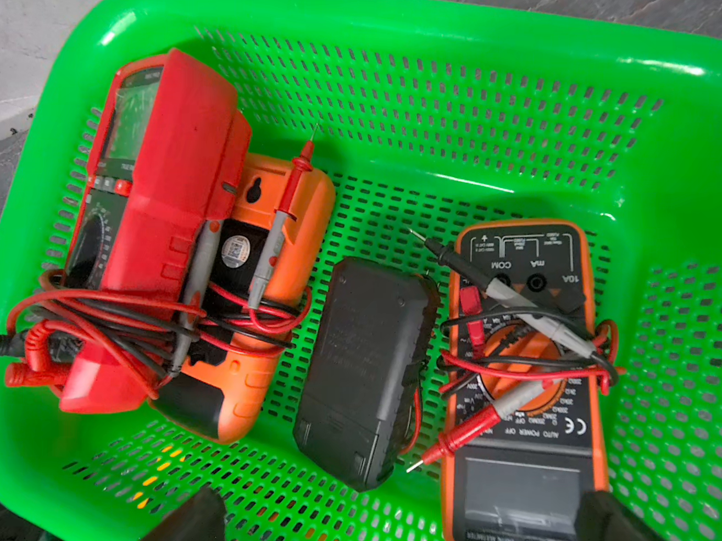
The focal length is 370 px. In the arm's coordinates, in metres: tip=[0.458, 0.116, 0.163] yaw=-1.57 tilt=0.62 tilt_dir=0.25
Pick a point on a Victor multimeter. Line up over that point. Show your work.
Victor multimeter: pixel (517, 478)
Where the gripper would land: (444, 427)
Gap right in the image ≈ 0.037 m
Gap up in the image ≈ -0.022 m
Image right, in the arm's axes = (cos(yaw), sin(yaw)) = (cos(-1.57), sin(-1.57)) = (0.001, -1.000)
Image up, in the arm's axes = (-sin(yaw), cos(yaw)) = (1.000, 0.001)
Move = gap right · image right + gap up · image up = 0.037 · (0.001, -1.000) + (-0.022) · (1.000, 0.001) = (-0.022, -0.037) m
Target = tip + move = (0.458, 0.116) + (-0.022, -0.037) = (0.436, 0.079) m
Distance to move = √((-0.022)² + (-0.037)²) = 0.043 m
Lined up before the move (within 0.02 m)? 0.043 ≥ 0.02, so no
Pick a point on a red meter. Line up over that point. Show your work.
Red meter: pixel (165, 164)
Where the gripper would land: (444, 427)
Gap right in the image ≈ -0.126 m
Gap up in the image ≈ 0.118 m
Image right, in the arm's axes = (cos(yaw), sin(yaw)) = (cos(-1.57), sin(-1.57)) = (0.001, -1.000)
Image up, in the arm's axes = (-sin(yaw), cos(yaw)) = (1.000, 0.001)
Move = gap right · image right + gap up · image up = -0.126 · (0.001, -1.000) + 0.118 · (1.000, 0.001) = (0.118, 0.126) m
Target = tip + move = (0.458, 0.116) + (0.118, 0.126) = (0.576, 0.242) m
Distance to move = √(0.118² + 0.126²) = 0.173 m
Lined up before the move (within 0.02 m)? 0.173 ≥ 0.02, so no
